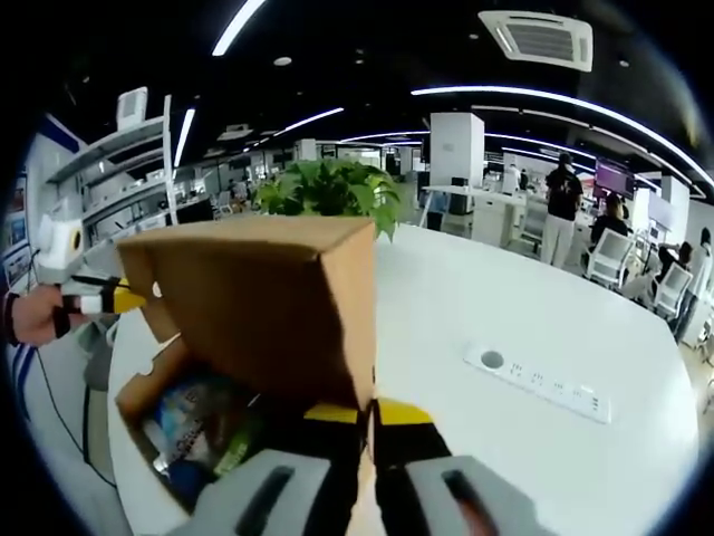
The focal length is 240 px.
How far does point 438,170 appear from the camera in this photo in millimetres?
4569

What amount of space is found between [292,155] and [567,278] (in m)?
6.444

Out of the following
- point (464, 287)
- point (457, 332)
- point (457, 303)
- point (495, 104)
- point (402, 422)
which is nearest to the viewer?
point (402, 422)

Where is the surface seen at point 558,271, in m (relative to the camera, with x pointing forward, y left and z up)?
(0.589, -0.637, 0.047)

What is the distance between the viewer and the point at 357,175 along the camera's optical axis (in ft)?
1.604

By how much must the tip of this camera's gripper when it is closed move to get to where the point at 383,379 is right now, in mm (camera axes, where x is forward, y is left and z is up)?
(184, -12, -76)

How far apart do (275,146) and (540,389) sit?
667.6 cm

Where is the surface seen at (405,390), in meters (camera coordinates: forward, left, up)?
(0.293, -0.052, -0.141)

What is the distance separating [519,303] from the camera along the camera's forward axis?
455 mm

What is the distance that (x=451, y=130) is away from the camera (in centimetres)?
398.0

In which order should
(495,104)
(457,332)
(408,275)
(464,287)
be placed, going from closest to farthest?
(457,332), (464,287), (408,275), (495,104)

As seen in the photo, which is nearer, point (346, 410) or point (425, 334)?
point (346, 410)

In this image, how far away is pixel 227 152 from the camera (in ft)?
14.509

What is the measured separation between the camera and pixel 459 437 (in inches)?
8.71

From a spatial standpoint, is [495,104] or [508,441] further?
[495,104]

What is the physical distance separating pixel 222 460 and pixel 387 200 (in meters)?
0.553

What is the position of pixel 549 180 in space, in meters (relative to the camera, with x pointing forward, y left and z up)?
(1.710, -1.904, 1.102)

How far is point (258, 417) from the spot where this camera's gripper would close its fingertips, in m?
0.140

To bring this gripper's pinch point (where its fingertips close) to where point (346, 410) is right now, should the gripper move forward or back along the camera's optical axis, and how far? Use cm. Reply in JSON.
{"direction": "back", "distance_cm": 3.5}

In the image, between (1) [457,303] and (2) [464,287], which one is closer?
(1) [457,303]

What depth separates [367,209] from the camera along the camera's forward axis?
0.461 m

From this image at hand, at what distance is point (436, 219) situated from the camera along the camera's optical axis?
146.98 inches

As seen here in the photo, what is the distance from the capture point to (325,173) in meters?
0.455

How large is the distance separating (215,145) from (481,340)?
652.4 centimetres

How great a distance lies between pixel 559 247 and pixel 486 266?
6.820 ft

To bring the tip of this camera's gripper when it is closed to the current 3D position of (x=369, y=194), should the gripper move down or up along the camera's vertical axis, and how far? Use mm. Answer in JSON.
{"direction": "up", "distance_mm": 245}

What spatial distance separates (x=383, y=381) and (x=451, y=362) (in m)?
0.110
